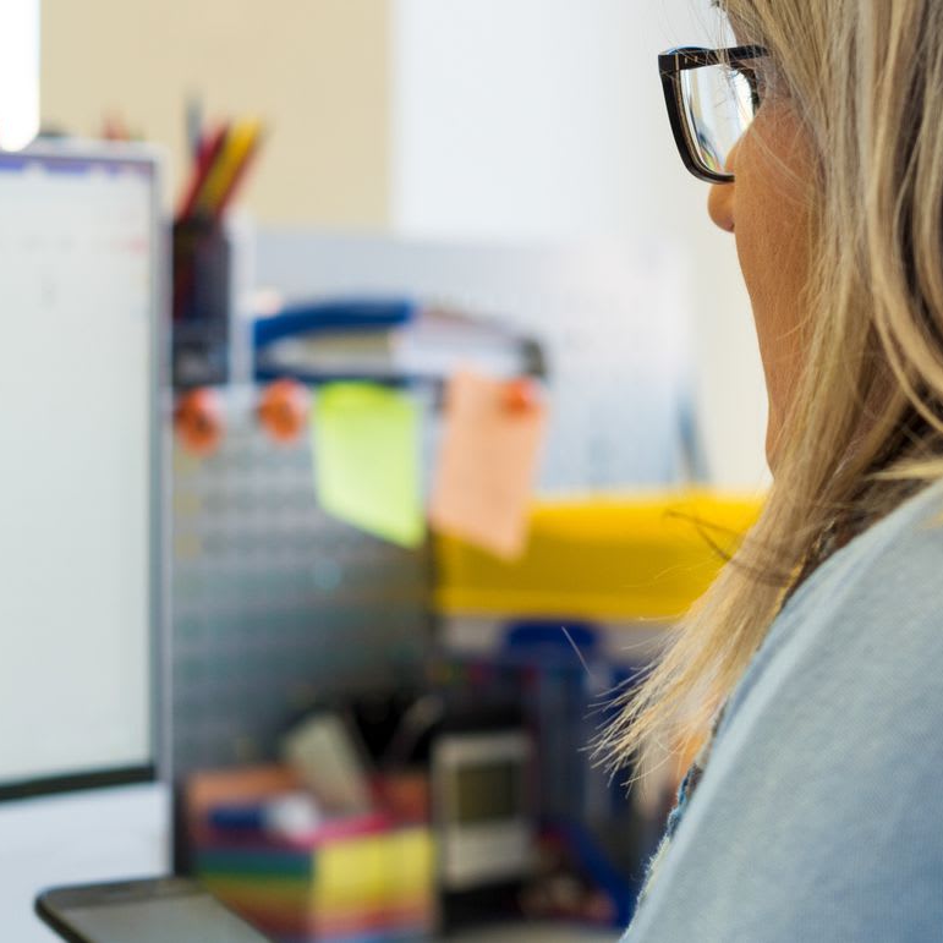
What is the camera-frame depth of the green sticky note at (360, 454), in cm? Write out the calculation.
Opposite edges: (368, 381), (368, 534)
Actual size across the line of sight ≈ 9.7 cm
Size in the image = 534 - 381 = 153 px
Focal length ≈ 1850 px
Depth = focal length × actual size / size in the image = 1850 × 9.7 / 153 = 117.3 cm
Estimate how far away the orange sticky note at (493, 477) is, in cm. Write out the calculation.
Opposite edges: (519, 376), (494, 556)
Actual size across the line of sight ≈ 11.8 cm
Size in the image = √((519 - 494)² + (556 - 376)²) = 182 px
Depth = focal length × actual size / size in the image = 1850 × 11.8 / 182 = 119.9 cm
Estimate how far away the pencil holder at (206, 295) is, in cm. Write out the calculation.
Opposite edges: (199, 221), (199, 387)
Actual size across the line of sight ≈ 9.9 cm
Size in the image = 387 - 221 = 166 px
Depth = focal length × actual size / size in the image = 1850 × 9.9 / 166 = 110.3 cm
